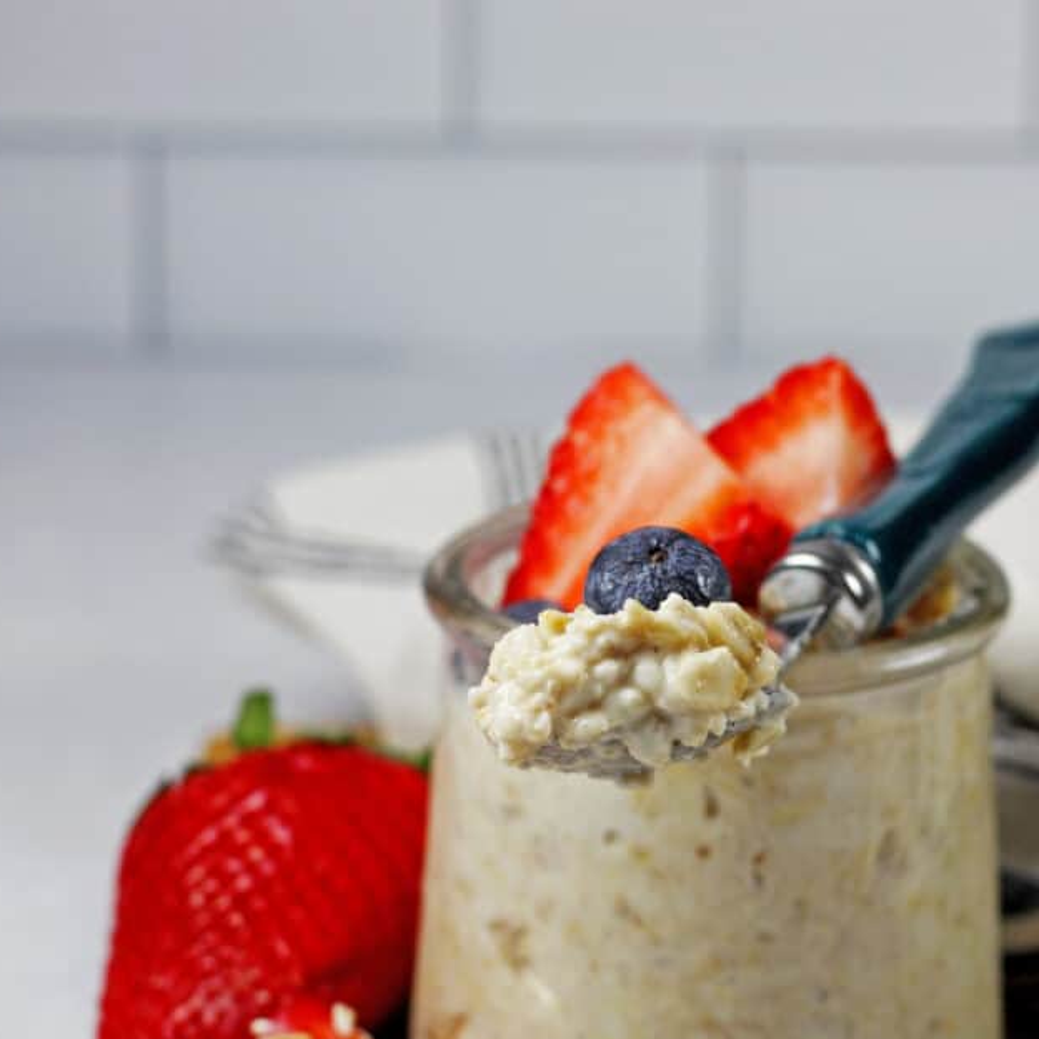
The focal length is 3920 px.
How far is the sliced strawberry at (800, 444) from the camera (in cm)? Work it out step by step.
Endpoints: (748, 489), (872, 395)
True size ≈ 2.4 cm
Apparent size = √((872 - 748)² + (489 - 395)²) = 156 px
Distance = focal length × true size / apparent size = 3920 × 2.4 / 156 = 60.3 cm
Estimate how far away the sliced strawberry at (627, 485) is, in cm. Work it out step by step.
Endpoints: (522, 536), (786, 536)
True size ≈ 3.9 cm
Apparent size = 786 - 522 = 264 px
Distance = focal length × true size / apparent size = 3920 × 3.9 / 264 = 57.9 cm
